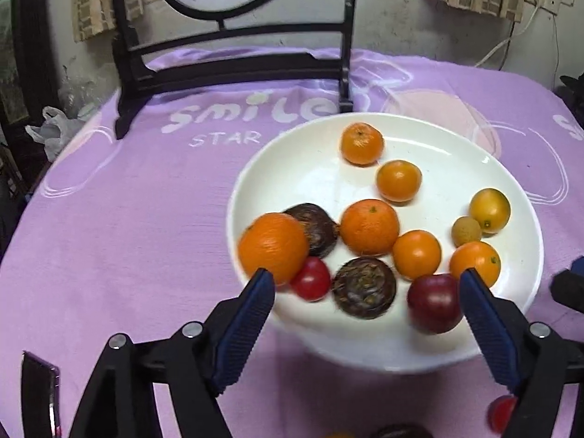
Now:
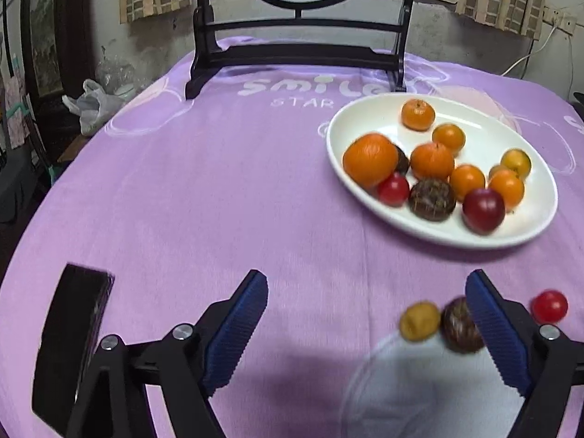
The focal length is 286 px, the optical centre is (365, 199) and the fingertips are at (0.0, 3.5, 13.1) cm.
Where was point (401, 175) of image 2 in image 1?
[320, 260]
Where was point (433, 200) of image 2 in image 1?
[363, 296]
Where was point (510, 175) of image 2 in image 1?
[480, 248]
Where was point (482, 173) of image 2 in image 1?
[437, 243]
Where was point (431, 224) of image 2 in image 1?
[363, 321]
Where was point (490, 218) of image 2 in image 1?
[444, 319]
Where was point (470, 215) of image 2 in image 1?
[416, 311]
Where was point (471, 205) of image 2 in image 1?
[418, 299]
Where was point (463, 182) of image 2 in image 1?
[409, 260]
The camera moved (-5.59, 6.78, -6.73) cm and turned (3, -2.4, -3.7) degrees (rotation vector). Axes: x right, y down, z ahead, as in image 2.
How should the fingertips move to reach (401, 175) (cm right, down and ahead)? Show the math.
Same point in image 1: (320, 260)
Lens distortion: small
Corrected for the turn = (320, 260) rotated by (-3, 2.4, 3.7) degrees = (327, 273)
Parallax in y = 273 - 175 = 98 px
Pixels from centre = 273 - 199 = 74 px
Depth = (focal length * move down - pixels from centre * move ahead) / parallax = (286 * 6.78 - 74 * (-6.73)) / 98 = (1939.08 - (-498.02)) / 98 = 2437.1 / 98 = 24.9 cm
Right of the camera = (x - centre x) * depth / focal length = (401 - 365) * 24.9 / 286 = 3.1 cm
Down from the camera = (y - centre y) * depth / focal length = (175 - 199) * 24.9 / 286 = -2.1 cm
From the fingertips = (right, down, depth) - fingertips = (3.1, -2.1, 24.9) - (0.0, 3.5, 13.1) = (3.1, -5.6, 11.8) cm
Is that point where the fingertips would close? no
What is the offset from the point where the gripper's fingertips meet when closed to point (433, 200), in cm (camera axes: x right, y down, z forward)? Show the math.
Same point in image 1: (363, 296)
Lens distortion: small
Corrected for the turn = (363, 296) rotated by (-3, 2.4, 3.7) degrees = (368, 313)
Parallax in y = 313 - 200 = 113 px
Pixels from centre = 313 - 199 = 114 px
Depth = (focal length * move down - pixels from centre * move ahead) / parallax = (286 * 6.78 - 114 * (-6.73)) / 113 = (1939.08 - (-767.22)) / 113 = 2706.3 / 113 = 23.9 cm
Right of the camera = (x - centre x) * depth / focal length = (433 - 365) * 23.9 / 286 = 5.7 cm
Down from the camera = (y - centre y) * depth / focal length = (200 - 199) * 23.9 / 286 = 0.1 cm
From the fingertips = (right, down, depth) - fingertips = (5.7, 0.1, 23.9) - (0.0, 3.5, 13.1) = (5.7, -3.4, 10.8) cm
Is that point where the fingertips would close? no
